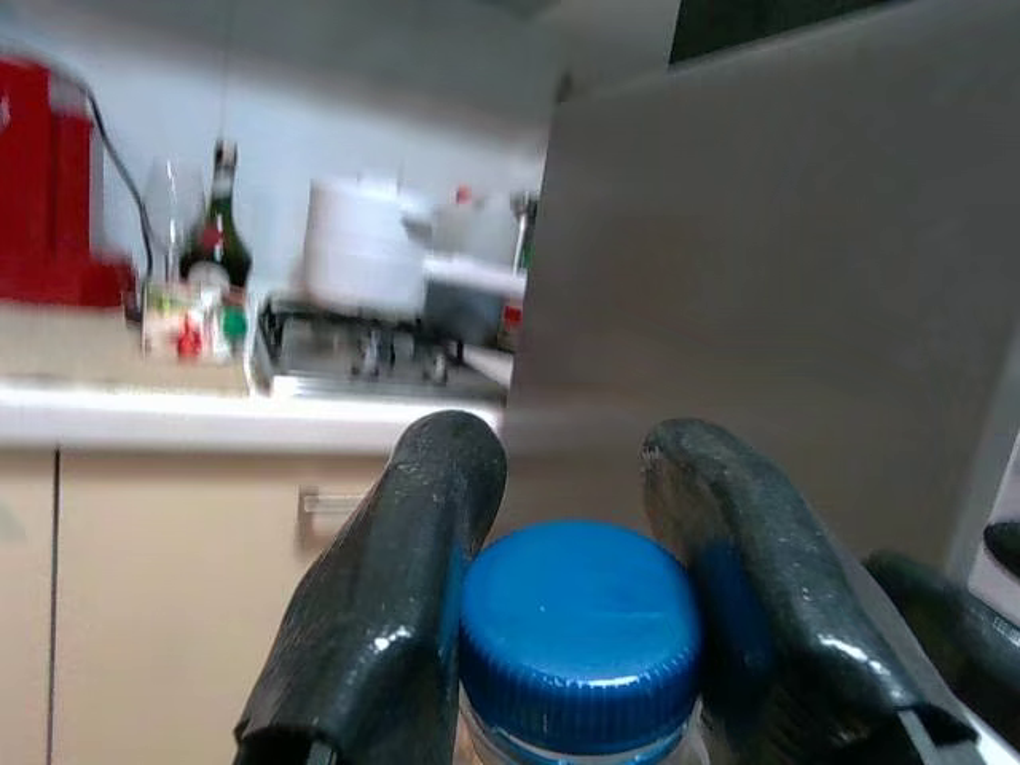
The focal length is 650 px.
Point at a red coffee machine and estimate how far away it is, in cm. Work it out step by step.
Position in the image: (51, 263)
Edges: (67, 82), (67, 303)
Size in the image = 303 - 82 = 221 px
True size: about 26.1 cm
Depth = focal length * true size / size in the image = 650 * 26.1 / 221 = 76.8 cm
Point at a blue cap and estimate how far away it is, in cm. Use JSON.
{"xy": [579, 614], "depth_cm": 7.0}
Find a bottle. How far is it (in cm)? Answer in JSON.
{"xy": [217, 262], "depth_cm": 91.6}
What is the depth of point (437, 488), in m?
0.07
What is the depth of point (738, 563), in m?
0.07
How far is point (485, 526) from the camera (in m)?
0.09
